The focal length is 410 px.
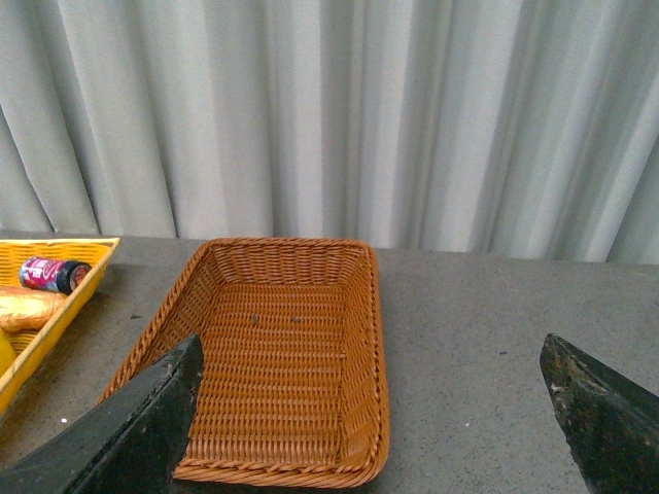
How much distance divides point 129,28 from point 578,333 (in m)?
0.726

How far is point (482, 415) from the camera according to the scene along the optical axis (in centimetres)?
41.3

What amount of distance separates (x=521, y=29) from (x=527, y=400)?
46.5cm

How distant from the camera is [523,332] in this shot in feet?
1.710

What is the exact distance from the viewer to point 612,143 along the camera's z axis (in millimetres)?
614

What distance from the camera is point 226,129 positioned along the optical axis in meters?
0.612

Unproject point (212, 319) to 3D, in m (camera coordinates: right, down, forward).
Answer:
(-0.149, 0.086, 0.520)

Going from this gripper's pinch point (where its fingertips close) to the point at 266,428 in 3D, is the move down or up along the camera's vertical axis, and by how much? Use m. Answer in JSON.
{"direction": "down", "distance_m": 0.143}

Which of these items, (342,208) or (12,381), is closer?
(12,381)

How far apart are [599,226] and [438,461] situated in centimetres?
49.8

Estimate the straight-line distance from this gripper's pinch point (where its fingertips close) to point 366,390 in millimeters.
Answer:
294

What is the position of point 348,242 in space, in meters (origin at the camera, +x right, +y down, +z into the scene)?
(0.026, -0.014, 0.582)

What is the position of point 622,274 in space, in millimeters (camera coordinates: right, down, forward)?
(466, 36, 647)

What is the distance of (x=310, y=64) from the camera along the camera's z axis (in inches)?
22.60

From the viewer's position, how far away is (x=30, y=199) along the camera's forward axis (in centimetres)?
70.5

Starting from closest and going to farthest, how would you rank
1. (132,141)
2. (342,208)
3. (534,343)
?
(534,343)
(132,141)
(342,208)

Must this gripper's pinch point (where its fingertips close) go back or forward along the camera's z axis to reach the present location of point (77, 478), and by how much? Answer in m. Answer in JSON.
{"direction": "back", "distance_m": 0.042}

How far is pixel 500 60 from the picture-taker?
1.802 feet

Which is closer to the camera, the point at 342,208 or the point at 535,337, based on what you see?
the point at 535,337

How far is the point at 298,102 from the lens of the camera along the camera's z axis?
60.8 cm

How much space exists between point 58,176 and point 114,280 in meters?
0.212

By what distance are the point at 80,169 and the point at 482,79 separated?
65.7 cm

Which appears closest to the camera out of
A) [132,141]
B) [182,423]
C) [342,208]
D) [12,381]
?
[182,423]

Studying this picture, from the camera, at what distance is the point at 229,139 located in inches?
24.47

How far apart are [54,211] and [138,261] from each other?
0.647ft

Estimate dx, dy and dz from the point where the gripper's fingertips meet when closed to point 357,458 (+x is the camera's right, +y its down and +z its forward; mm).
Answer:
(14, 140, 220)

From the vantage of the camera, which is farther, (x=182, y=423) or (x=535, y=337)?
(x=535, y=337)
